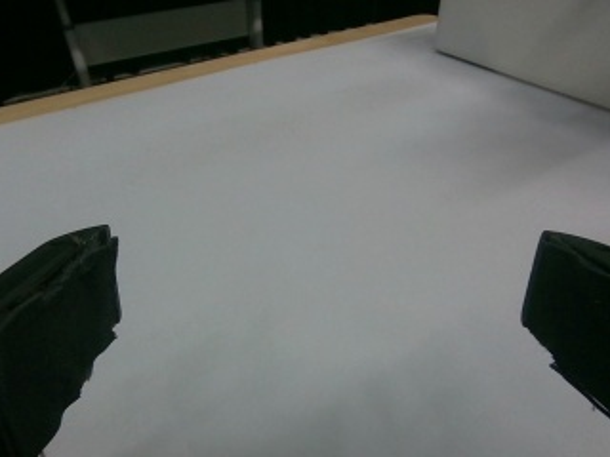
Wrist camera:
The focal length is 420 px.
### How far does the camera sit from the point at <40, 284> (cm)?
6.4 centimeters

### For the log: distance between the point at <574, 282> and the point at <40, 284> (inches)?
3.7 inches

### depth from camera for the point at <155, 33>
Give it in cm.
164.4 centimeters

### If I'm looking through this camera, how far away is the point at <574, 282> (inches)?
3.2 inches

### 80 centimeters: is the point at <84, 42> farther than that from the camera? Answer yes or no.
yes

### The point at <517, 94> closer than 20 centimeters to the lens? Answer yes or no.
no

